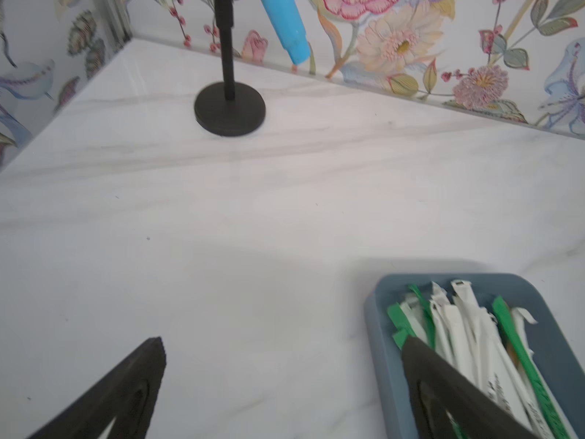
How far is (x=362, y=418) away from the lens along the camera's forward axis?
22.3 cm

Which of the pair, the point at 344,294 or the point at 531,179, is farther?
the point at 531,179

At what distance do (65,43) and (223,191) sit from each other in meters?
0.385

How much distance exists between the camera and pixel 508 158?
44.5cm

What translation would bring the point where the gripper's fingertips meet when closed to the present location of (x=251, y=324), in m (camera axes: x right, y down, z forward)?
(-0.038, 0.048, 0.149)

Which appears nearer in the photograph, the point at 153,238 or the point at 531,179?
the point at 153,238

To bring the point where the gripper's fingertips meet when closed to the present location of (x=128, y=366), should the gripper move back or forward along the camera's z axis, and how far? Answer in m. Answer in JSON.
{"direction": "back", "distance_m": 0.020}

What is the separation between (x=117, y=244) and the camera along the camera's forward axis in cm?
26.3

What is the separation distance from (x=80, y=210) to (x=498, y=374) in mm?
458

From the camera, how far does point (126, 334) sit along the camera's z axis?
0.224 meters

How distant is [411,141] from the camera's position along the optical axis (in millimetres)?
428

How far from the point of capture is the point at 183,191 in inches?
12.17

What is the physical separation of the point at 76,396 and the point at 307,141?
0.376 m

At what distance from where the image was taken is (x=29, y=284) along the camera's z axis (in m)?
0.232

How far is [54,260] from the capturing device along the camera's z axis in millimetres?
246

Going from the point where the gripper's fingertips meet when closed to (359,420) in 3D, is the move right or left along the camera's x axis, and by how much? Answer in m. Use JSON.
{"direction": "right", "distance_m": 0.062}

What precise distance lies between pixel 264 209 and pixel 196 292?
12.2 centimetres

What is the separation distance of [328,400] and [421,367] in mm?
175

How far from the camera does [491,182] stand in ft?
1.337

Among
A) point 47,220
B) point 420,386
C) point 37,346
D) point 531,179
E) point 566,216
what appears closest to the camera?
point 420,386

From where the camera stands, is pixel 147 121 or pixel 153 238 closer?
pixel 153 238

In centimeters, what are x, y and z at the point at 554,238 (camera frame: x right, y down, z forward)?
(37.5, 2.6, 36.6)

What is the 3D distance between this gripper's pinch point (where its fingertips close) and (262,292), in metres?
0.170

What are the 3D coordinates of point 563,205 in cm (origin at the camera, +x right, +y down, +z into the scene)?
(43.0, -2.1, 40.5)

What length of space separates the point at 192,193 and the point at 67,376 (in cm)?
19.8

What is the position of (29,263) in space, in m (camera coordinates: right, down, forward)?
(-0.268, 0.042, 0.240)

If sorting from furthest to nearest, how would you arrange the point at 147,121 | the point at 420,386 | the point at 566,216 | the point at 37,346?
the point at 566,216, the point at 147,121, the point at 37,346, the point at 420,386
